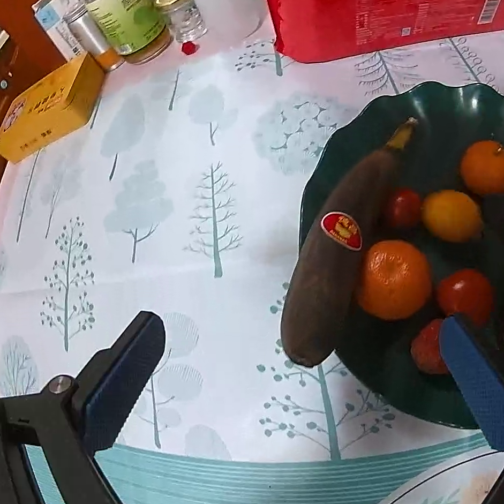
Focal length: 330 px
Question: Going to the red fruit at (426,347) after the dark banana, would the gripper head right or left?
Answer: right

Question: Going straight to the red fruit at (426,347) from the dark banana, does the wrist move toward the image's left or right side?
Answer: right

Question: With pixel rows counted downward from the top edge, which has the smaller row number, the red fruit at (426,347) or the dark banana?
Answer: the dark banana

